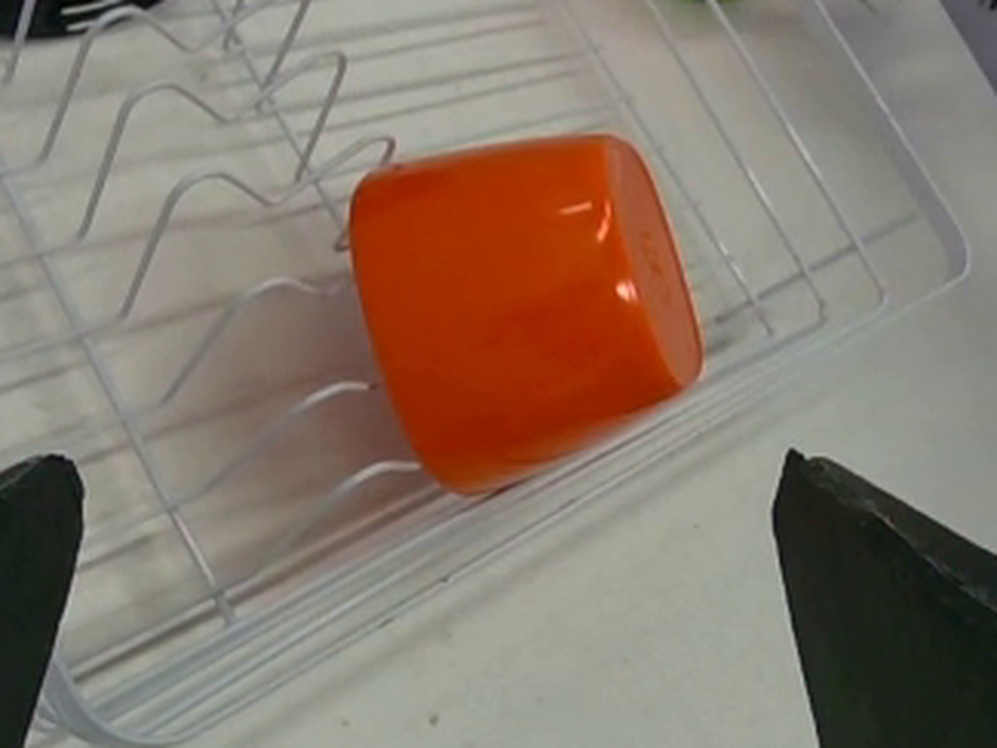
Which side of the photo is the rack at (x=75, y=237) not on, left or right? right
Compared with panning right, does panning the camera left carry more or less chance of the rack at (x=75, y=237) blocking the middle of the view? more
